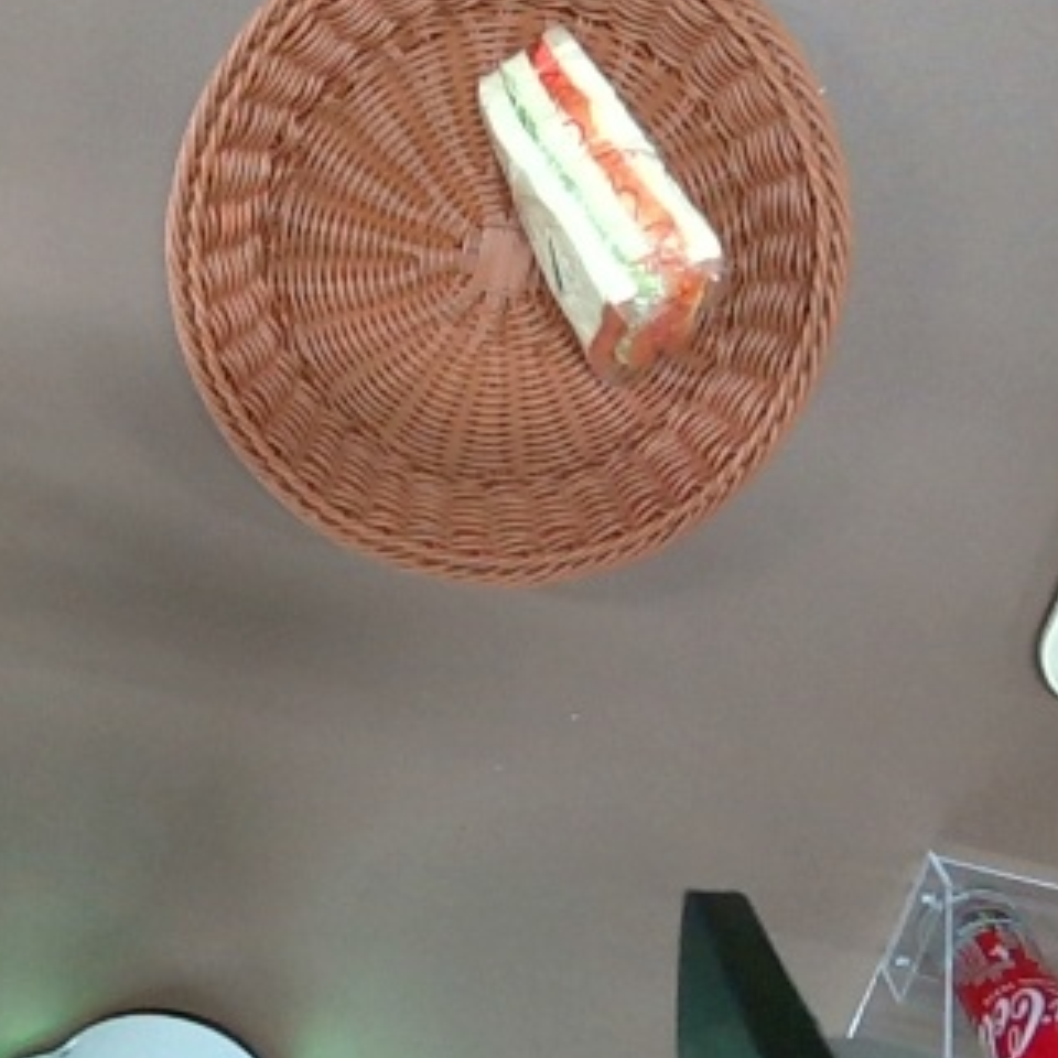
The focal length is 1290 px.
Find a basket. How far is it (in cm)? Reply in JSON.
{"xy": [338, 319], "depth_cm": 60.4}
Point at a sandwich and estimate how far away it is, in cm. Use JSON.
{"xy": [600, 203], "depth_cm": 49.8}
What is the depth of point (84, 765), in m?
0.701
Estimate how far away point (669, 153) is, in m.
0.574
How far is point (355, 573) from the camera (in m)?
0.658
